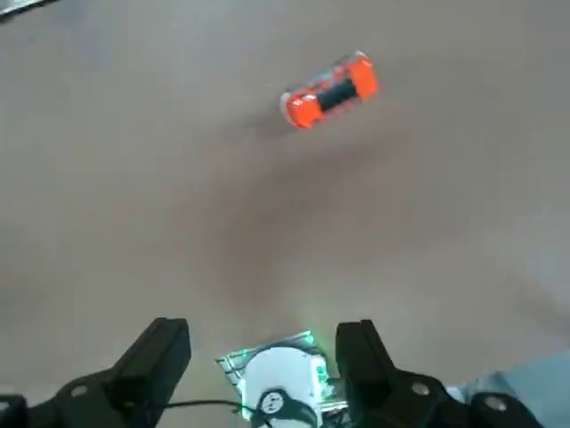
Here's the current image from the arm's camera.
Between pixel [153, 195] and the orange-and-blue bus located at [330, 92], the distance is 30.0 cm.
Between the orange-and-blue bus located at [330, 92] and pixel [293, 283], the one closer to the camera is the orange-and-blue bus located at [330, 92].
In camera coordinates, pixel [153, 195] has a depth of 52.1 cm.
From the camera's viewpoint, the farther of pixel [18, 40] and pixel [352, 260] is pixel [352, 260].
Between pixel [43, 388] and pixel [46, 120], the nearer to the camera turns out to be pixel [46, 120].
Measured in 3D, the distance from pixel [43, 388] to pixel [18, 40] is 65.3 cm.
